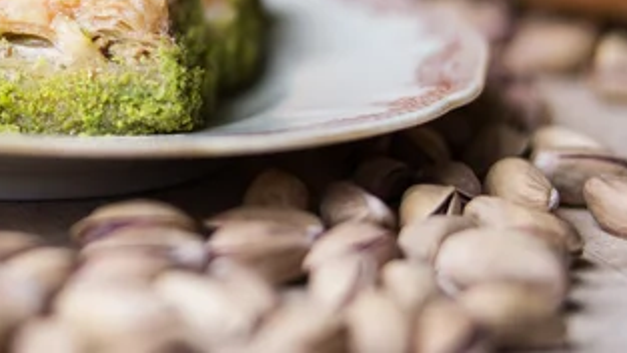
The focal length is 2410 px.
Relative to the camera, the pistachio shell at column 501, row 261 sits at a depth of 31.2 cm.
